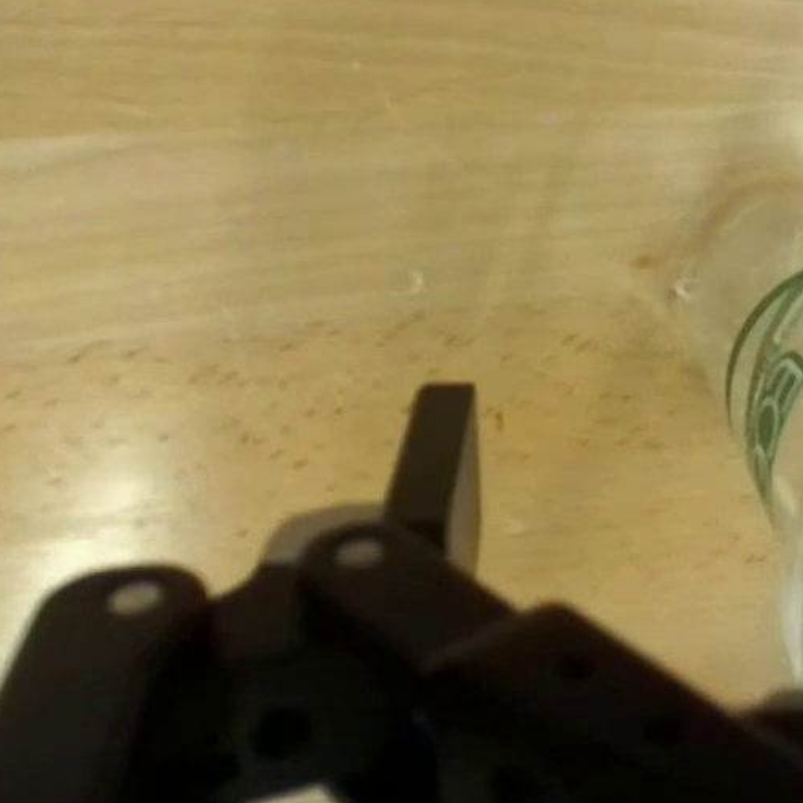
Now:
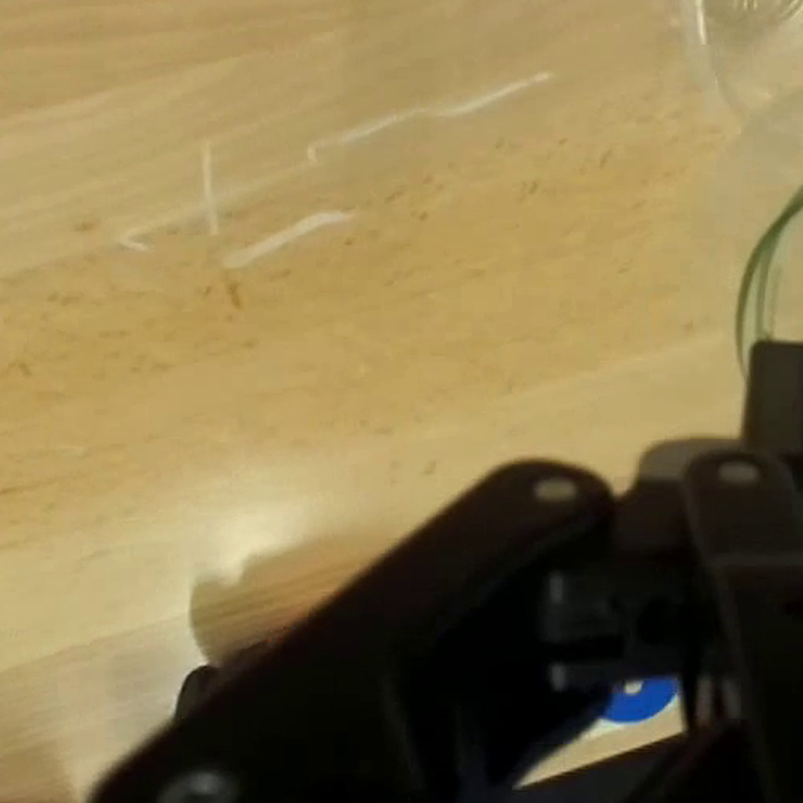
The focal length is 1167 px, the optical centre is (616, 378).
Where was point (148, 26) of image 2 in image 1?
out of view
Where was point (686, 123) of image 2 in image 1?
out of view
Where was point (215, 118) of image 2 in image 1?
out of view
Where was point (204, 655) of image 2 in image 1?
hidden
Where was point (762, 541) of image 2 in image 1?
on the gripper
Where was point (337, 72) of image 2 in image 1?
out of view
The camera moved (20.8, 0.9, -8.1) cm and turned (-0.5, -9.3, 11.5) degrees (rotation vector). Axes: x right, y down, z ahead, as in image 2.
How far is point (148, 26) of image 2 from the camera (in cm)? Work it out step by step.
In image 1: out of view, so can't triangulate
Estimated depth ≈ 33.8 cm
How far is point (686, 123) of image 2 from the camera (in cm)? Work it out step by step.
In image 1: out of view, so can't triangulate
Estimated depth ≈ 37.5 cm
